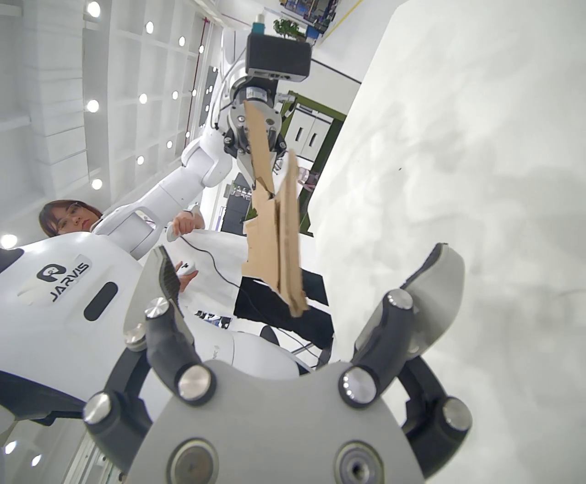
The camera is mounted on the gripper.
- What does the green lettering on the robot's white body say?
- The lettering is black, not green, and it reads JARVIS.
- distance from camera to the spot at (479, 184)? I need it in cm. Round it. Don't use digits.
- Twenty-one centimetres
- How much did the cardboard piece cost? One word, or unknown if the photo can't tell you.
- Unknown
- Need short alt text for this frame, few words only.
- Robot wrist view with person nearby
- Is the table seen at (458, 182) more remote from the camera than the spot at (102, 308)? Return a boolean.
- False
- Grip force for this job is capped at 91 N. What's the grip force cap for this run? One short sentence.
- The grip force cap is 91 N.
